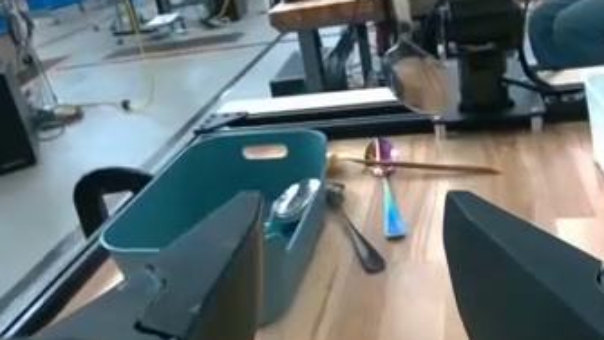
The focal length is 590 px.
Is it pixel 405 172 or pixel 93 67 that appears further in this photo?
pixel 93 67

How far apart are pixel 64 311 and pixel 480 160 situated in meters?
0.43

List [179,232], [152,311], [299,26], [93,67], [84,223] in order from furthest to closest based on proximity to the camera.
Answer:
[93,67] > [299,26] > [84,223] > [179,232] > [152,311]

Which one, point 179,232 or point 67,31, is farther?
point 67,31

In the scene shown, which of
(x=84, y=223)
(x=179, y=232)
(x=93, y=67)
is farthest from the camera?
(x=93, y=67)

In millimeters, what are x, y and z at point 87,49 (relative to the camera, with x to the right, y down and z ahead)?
(-2009, -1130, 5414)

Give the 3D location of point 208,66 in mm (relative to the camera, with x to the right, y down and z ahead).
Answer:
(-744, -834, 4632)

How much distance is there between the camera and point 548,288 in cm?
7.1

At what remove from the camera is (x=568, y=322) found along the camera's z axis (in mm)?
68

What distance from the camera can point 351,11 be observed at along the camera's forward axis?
67.72 inches

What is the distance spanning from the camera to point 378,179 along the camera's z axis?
0.63 m

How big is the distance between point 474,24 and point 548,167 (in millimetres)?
171

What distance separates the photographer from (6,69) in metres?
3.35

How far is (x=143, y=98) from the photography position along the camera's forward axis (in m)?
4.16

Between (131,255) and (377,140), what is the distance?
1.188 ft

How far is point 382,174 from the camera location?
0.63 metres

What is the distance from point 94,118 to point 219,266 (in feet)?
13.81

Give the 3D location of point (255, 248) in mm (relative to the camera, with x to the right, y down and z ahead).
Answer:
(-7, 12, 93)

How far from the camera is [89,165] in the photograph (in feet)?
10.63

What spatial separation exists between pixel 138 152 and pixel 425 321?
3054mm

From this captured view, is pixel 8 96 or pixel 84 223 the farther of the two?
pixel 8 96

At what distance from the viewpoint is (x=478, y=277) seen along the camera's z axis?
3.61 inches

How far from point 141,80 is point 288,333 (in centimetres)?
443.2
